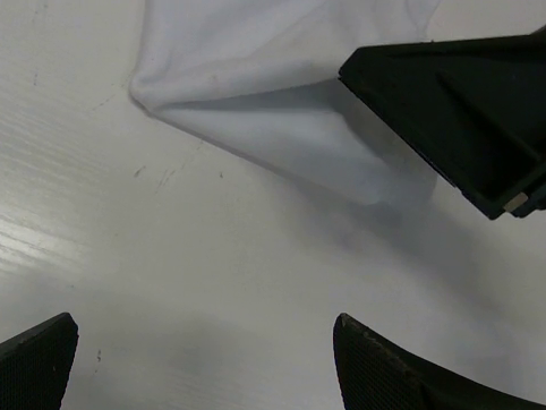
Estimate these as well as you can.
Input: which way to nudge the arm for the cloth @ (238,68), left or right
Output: right
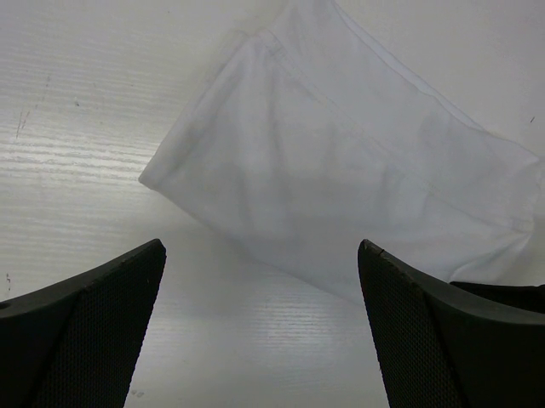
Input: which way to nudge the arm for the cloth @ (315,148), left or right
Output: right
